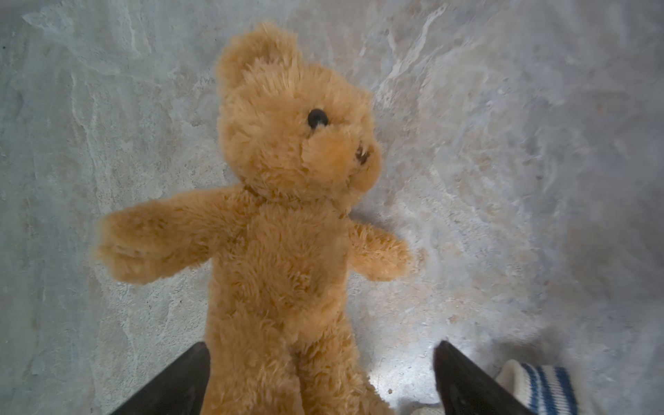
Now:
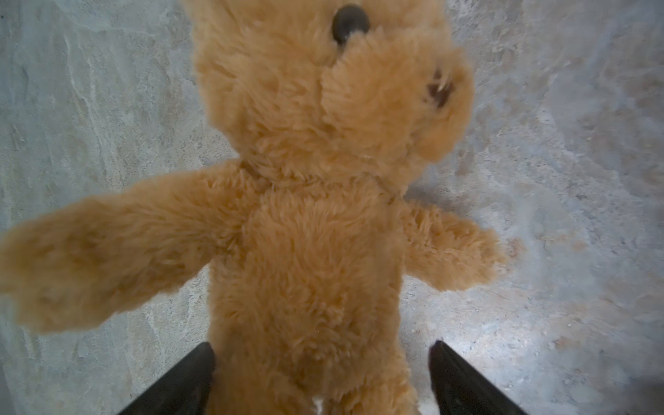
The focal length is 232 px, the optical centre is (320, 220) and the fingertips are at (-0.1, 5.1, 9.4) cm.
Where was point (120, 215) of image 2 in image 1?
[174, 211]
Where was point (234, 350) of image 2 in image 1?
[236, 308]
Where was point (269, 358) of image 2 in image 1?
[262, 310]
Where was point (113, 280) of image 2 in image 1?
[170, 250]
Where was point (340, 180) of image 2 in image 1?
[309, 199]
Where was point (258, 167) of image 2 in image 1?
[257, 189]
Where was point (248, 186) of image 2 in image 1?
[251, 201]
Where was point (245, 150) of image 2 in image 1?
[250, 178]
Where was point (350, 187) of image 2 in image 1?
[315, 204]
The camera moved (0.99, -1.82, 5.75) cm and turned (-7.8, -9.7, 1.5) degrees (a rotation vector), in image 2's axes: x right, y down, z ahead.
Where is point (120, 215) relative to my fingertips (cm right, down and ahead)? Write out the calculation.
Same point in image 1: (174, 211)
Lens distortion: small
Corrected for the turn = (174, 211) rotated by (7.8, 9.7, -1.5) degrees = (222, 184)
Parallax in x = 222 - 120 = 102 px
Pixels from centre = 222 - 320 = -98 px
Depth = (focal length · move right - pixels from centre · move ahead) / parallax = (232 · 0.99 - (-98) · 5.75) / 102 = (229.68 - (-563.5)) / 102 = 793.18 / 102 = 7.8 cm
Right of the camera = (x - centre x) · depth / focal length = (120 - 320) · 7.8 / 232 = -6.7 cm
Down from the camera = (y - centre y) · depth / focal length = (215 - 220) · 7.8 / 232 = -0.2 cm
From the fingertips = (right, down, depth) - fingertips = (-6.7, -0.2, 7.8) - (-0.1, 5.1, 9.4) = (-6.6, -5.3, -1.6) cm
If I closed now, would that point be between the fingertips? no
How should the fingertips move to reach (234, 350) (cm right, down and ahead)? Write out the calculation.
Same point in image 1: (236, 308)
Lens distortion: small
Corrected for the turn = (236, 308) rotated by (7.8, 9.7, -1.5) degrees = (282, 272)
Parallax in y = 272 - 350 = -78 px
Pixels from centre = 272 - 220 = 52 px
Depth = (focal length · move down - pixels from centre · move ahead) / parallax = (232 · (-1.82) - 52 · 5.75) / (-78) = (-422.24 - 299) / (-78) = -721.24 / (-78) = 9.2 cm
Right of the camera ≈ -3.4 cm
Down from the camera ≈ 4.8 cm
From the fingertips = (right, down, depth) - fingertips = (-3.4, 4.8, 9.2) - (-0.1, 5.1, 9.4) = (-3.3, -0.3, -0.2) cm
If I closed now, would that point be between the fingertips? maybe
